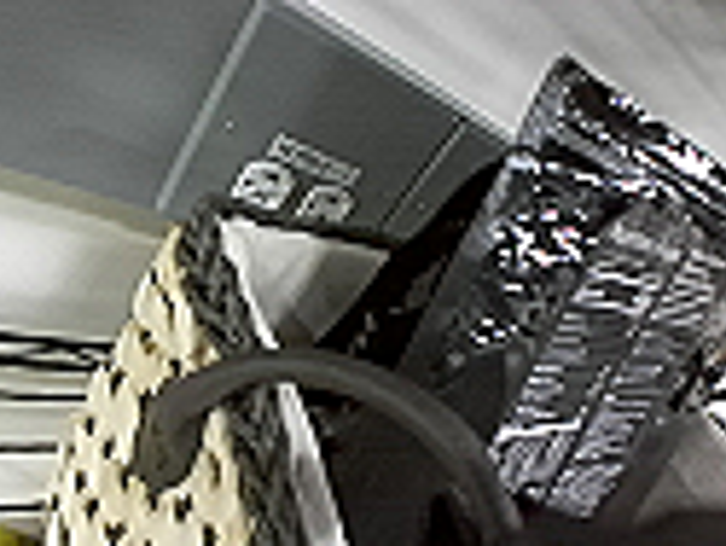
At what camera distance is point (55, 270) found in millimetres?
341

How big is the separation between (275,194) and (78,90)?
0.360 feet

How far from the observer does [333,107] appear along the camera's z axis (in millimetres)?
281

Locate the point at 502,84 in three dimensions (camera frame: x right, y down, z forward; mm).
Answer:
(97, -131, 362)

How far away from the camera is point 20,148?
0.802ft

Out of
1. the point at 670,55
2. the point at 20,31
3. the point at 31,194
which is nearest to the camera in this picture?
the point at 20,31

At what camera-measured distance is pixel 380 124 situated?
0.976 ft

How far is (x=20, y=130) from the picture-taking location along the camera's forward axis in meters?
0.24

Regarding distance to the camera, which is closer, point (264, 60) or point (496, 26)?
point (264, 60)

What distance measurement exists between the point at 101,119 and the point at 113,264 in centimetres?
13.1

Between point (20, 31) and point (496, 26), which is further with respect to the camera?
point (496, 26)

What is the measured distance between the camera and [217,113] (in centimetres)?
26.3

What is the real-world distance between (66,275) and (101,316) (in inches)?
1.75

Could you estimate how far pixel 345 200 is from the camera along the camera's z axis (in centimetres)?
32.5

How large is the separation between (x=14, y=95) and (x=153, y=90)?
5.7cm

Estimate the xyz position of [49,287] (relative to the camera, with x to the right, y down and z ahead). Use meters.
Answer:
(-0.209, 0.010, 0.349)

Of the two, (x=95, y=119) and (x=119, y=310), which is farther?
(x=119, y=310)

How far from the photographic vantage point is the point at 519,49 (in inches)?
13.76

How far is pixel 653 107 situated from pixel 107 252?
16.71 inches

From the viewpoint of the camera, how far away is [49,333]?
37.5 centimetres

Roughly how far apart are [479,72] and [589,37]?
83mm

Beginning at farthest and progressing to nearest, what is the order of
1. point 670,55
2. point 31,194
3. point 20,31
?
point 670,55 > point 31,194 > point 20,31

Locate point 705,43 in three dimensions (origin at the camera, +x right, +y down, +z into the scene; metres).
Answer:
(0.257, -0.172, 0.388)
